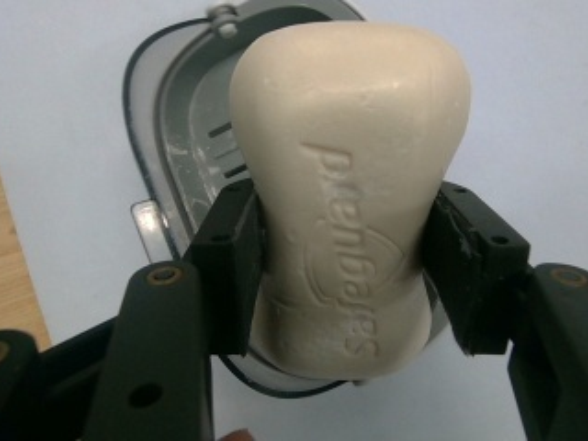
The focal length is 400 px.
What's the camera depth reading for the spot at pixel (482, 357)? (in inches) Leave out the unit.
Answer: 6.6
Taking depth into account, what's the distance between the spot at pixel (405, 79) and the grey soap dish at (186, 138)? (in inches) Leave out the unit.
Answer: 3.5
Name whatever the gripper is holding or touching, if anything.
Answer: A bar of soap.
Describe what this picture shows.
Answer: A black gripper holds a cream-coloured bar of Safeguard soap above an open grey container with a clear lid on a white surface.
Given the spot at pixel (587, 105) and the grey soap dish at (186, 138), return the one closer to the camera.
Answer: grey soap dish at (186, 138)
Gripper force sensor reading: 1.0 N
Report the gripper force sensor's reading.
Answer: The gripper force sensor reads 1.0 N.
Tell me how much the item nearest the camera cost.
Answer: I can't tell its price from the photo.
